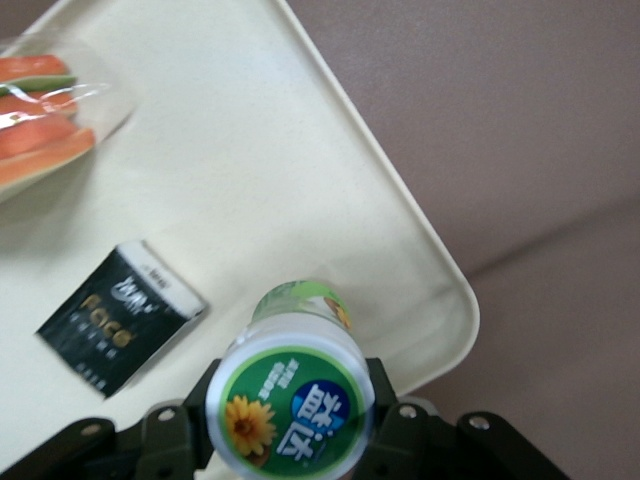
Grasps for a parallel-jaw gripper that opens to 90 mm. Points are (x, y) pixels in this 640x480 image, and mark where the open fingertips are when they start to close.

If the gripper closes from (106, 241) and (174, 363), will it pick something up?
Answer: Yes

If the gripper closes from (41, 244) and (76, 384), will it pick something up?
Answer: No

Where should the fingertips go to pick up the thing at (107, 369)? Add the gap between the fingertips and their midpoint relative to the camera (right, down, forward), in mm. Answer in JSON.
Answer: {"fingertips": [[83, 266], [179, 362]], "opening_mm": 77, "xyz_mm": [-111, 43, 220]}

